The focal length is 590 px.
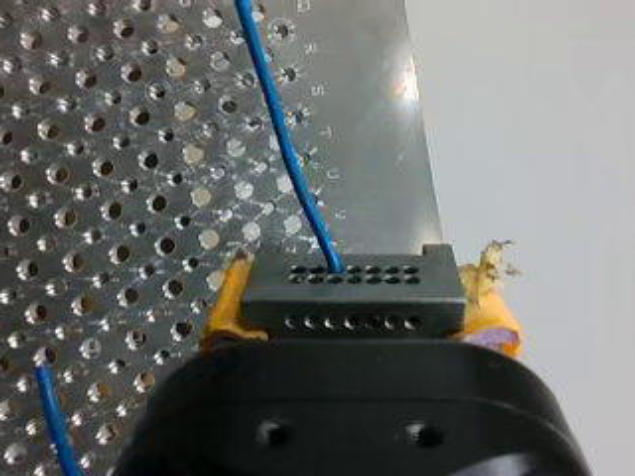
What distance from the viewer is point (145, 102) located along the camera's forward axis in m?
0.28

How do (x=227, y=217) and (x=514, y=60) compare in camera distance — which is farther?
(x=514, y=60)

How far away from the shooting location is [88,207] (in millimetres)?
274

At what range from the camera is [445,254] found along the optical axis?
0.415ft

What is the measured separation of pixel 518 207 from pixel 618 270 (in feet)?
0.22

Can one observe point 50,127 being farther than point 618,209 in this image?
No

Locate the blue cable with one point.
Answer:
(284, 149)

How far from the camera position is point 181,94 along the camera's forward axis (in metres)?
0.28

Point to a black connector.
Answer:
(350, 284)

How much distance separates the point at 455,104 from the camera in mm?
302

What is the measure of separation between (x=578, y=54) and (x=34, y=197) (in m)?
0.28

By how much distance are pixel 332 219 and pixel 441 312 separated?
17.5cm

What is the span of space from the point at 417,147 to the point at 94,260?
0.524 feet

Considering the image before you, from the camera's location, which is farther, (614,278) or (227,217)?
(614,278)

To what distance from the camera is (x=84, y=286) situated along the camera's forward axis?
0.901ft

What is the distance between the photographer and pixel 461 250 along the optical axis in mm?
308

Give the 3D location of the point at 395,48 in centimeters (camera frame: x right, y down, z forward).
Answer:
(3.8, -9.2, 28.9)

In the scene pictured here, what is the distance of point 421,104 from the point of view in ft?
0.98

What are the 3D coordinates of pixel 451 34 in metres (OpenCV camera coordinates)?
(0.068, -0.103, 0.300)
